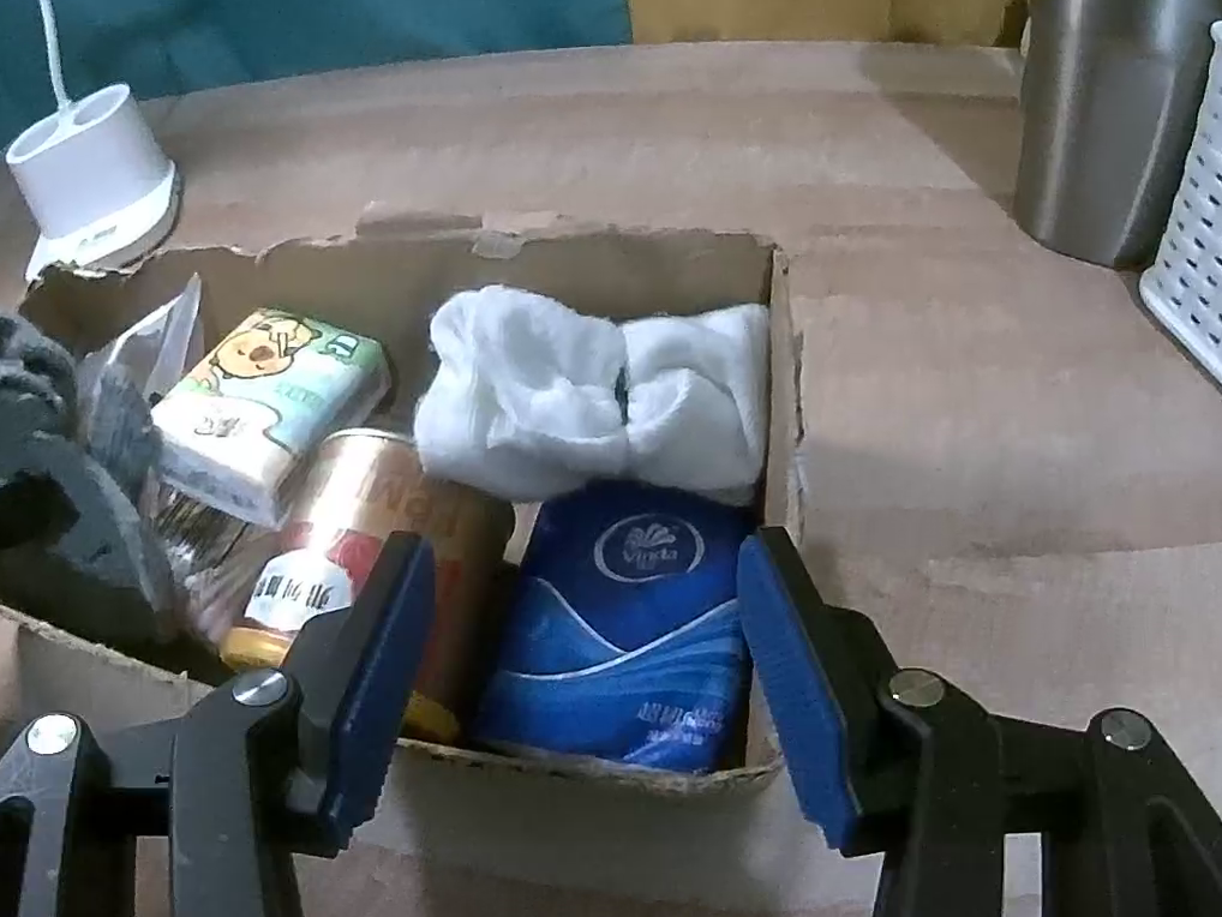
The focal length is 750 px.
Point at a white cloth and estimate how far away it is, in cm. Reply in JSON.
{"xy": [519, 414], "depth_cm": 17.0}
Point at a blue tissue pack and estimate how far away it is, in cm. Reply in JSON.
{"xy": [626, 658], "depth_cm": 14.5}
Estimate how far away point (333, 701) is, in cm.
7.7
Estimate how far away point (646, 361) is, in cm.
17.6
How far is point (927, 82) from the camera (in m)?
0.366
